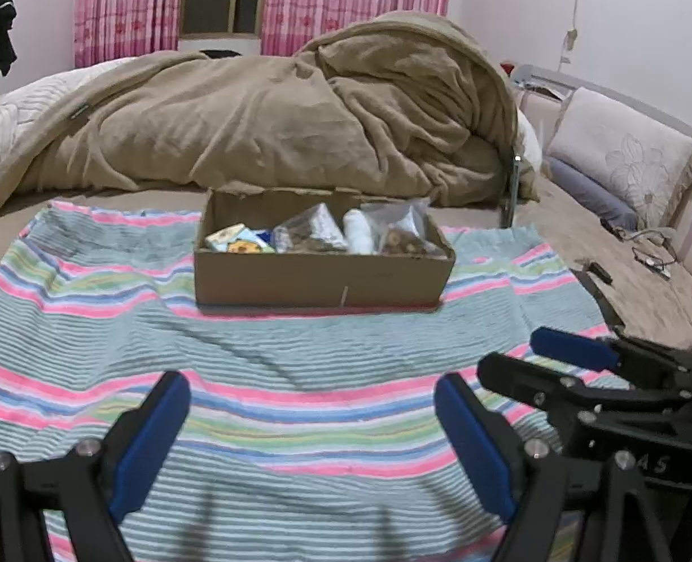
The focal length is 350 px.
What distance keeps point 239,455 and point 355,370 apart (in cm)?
12.5

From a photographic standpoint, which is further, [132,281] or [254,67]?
[254,67]

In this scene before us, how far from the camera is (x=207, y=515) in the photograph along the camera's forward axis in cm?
14.1

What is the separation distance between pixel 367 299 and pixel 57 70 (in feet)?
9.813

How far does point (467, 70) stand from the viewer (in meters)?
0.559

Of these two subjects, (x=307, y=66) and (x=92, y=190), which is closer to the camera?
(x=92, y=190)

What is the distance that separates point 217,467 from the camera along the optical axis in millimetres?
160

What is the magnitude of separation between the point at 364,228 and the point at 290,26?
2711 millimetres

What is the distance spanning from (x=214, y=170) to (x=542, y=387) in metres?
0.566

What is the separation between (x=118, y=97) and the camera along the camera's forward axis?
47.8 centimetres

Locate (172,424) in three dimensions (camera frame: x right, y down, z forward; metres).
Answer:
(-0.053, 0.045, 0.090)

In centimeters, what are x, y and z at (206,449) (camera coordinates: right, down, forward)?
(-8.5, 10.6, 18.4)

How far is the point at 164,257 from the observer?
37.4 centimetres

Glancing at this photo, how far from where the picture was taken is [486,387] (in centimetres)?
14.9

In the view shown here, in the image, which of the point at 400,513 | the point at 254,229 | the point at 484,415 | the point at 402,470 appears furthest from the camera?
the point at 254,229

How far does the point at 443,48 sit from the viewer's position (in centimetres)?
53.3

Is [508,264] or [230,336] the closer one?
[230,336]

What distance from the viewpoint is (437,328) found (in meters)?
0.342

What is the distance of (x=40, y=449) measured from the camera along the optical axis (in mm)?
149

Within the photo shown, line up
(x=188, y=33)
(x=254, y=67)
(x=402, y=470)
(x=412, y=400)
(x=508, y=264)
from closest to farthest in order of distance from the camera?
(x=402, y=470) < (x=412, y=400) < (x=508, y=264) < (x=254, y=67) < (x=188, y=33)

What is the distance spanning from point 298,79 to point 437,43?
33.2cm

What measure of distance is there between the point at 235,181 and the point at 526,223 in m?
0.652

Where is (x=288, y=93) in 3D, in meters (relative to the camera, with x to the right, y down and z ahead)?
(-0.102, -0.358, 0.584)
